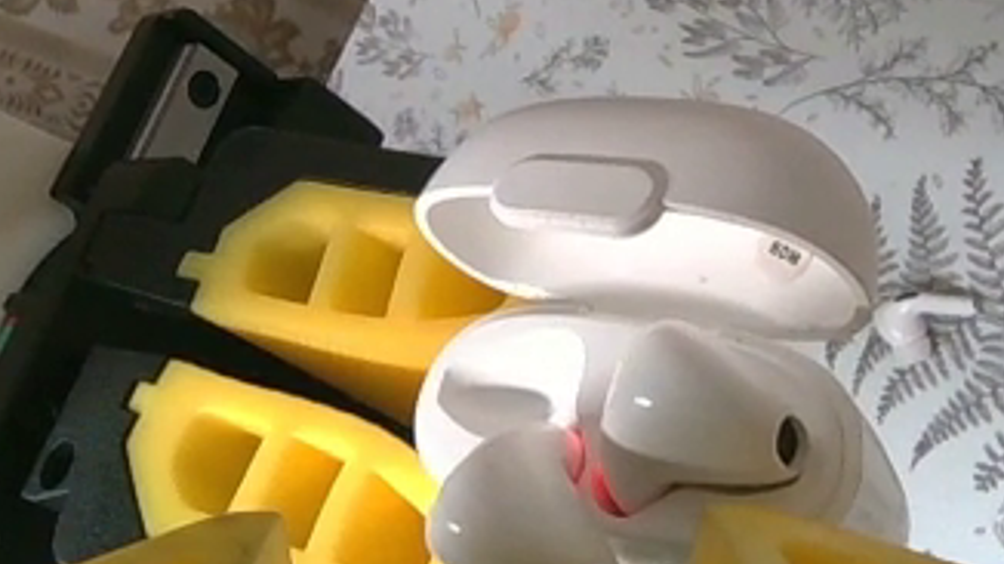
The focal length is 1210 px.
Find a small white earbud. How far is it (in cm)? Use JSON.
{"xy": [512, 528], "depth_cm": 9.8}
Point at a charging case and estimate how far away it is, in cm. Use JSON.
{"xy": [685, 220], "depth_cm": 9.9}
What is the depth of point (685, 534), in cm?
10.0
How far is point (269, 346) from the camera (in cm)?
14.8
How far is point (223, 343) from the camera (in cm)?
15.2
